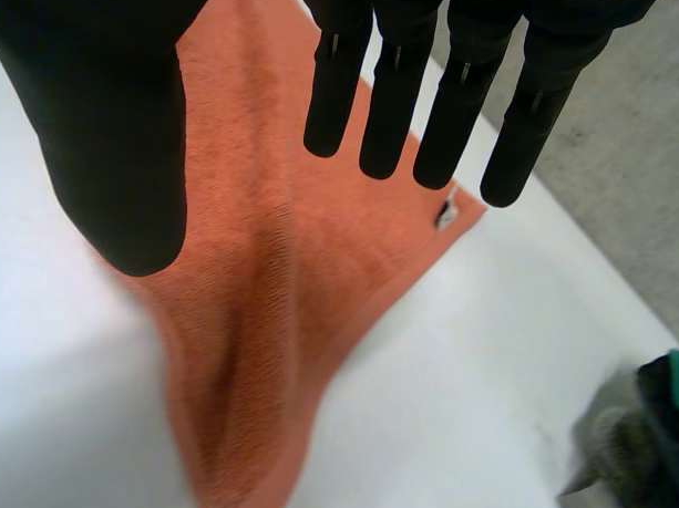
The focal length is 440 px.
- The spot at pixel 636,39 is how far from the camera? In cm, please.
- Somewhere near 53.0 centimeters.
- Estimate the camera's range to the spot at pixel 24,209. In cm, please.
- 20.3 centimeters.
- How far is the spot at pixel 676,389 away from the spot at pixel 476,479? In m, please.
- I get 0.154 meters.
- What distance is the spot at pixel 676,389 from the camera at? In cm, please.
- 29.0 centimeters or so.
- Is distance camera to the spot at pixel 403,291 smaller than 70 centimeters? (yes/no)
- yes
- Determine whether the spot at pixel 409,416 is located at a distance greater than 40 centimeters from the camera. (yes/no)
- no
